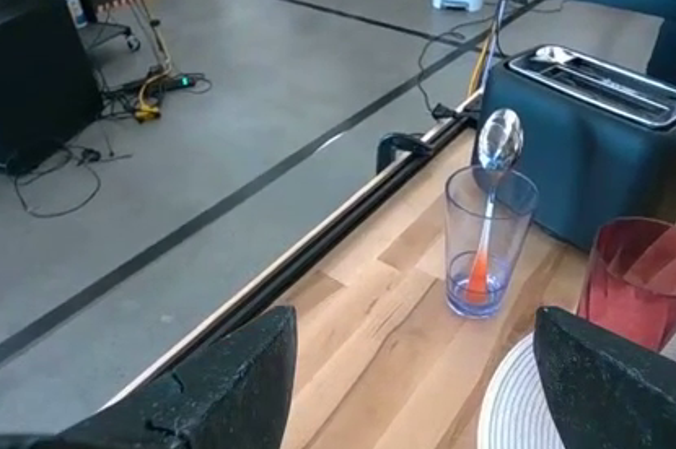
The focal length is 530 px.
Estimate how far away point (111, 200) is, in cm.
206.4
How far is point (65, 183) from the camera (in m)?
2.158
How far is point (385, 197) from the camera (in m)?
0.716
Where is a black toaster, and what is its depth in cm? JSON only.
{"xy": [619, 127], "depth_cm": 53.2}
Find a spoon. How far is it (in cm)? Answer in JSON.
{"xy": [500, 140], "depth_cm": 51.7}
